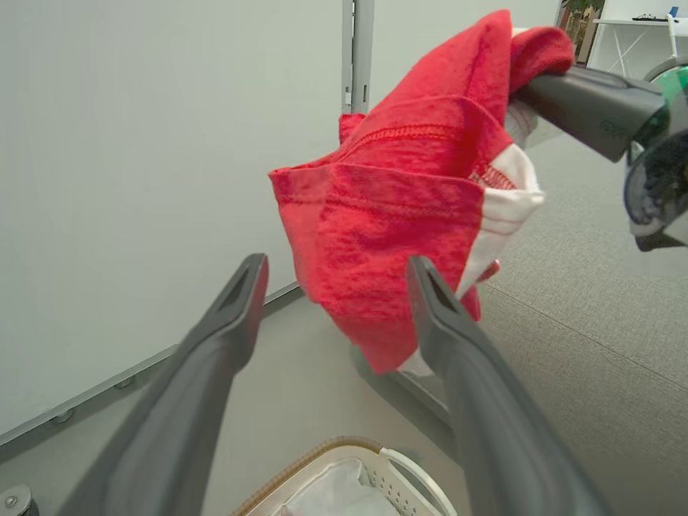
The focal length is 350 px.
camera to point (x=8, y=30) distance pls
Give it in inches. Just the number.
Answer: 13.3
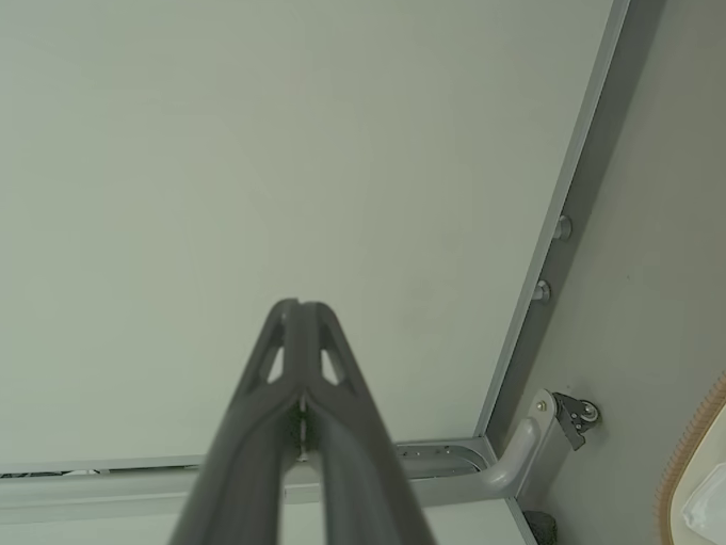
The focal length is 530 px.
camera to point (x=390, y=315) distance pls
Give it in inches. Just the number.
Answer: 31.2
